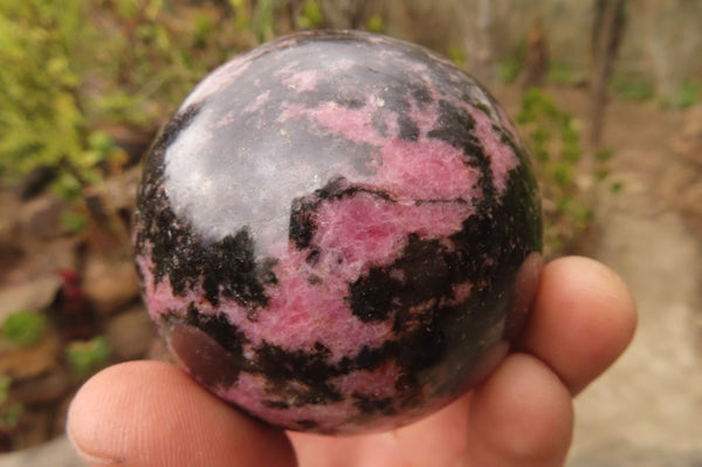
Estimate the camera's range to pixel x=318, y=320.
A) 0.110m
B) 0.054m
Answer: A) 0.110m
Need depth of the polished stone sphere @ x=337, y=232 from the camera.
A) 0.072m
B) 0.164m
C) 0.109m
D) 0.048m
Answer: C) 0.109m
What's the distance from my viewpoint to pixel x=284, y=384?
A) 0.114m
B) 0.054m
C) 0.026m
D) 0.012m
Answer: A) 0.114m
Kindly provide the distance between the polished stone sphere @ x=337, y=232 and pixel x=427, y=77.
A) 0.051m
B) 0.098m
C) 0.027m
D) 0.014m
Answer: C) 0.027m
